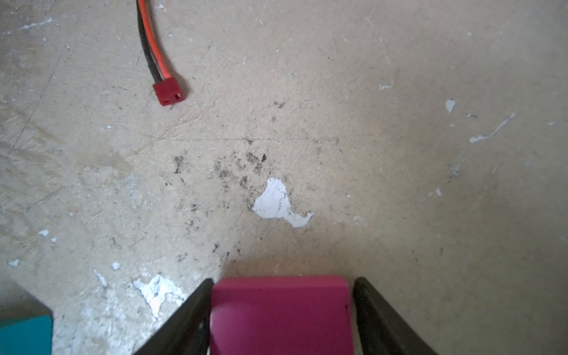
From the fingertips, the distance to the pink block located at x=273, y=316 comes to 1.2 centimetres.
